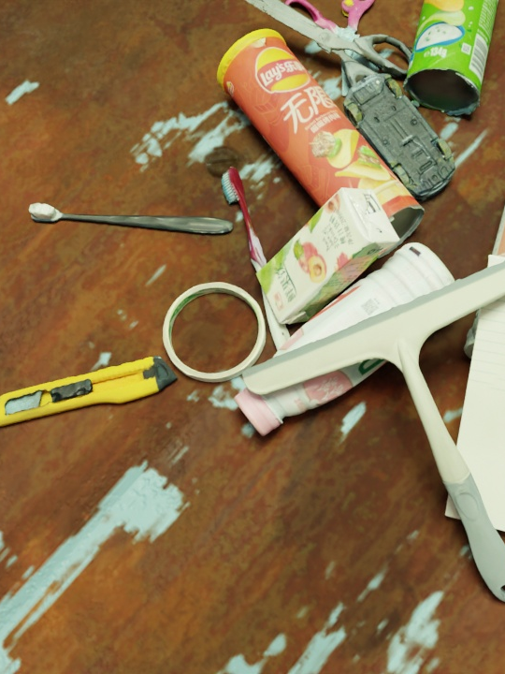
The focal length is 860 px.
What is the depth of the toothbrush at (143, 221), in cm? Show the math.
Opposite edges: (27, 212), (233, 226)
Physical span parallel to the image plane ≈ 18.2 cm
Span in pixels = √((233 − 27)² + (226 − 212)²) = 206 px
Distance from the camera = focal length × physical span / span in pixels = 860 × 18.2 / 206 = 76.0 cm
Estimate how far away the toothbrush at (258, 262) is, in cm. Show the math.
Opposite edges: (227, 171), (284, 342)
Physical span parallel to the image plane ≈ 15.6 cm
Span in pixels = √((284 − 227)² + (342 − 171)²) = 180 px
Distance from the camera = focal length × physical span / span in pixels = 860 × 15.6 / 180 = 74.5 cm
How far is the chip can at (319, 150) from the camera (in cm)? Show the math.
Opposite edges: (235, 41), (401, 243)
Physical span parallel to the image plane ≈ 22.7 cm
Span in pixels = √((401 − 235)² + (243 − 41)²) = 261 px
Distance from the camera = focal length × physical span / span in pixels = 860 × 22.7 / 261 = 74.8 cm
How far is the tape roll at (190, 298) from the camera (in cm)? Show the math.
Opposite edges: (161, 332), (266, 332)
Physical span parallel to the image plane ≈ 8.8 cm
Span in pixels = 266 − 161 = 105 px
Distance from the camera = focal length × physical span / span in pixels = 860 × 8.8 / 105 = 72.1 cm
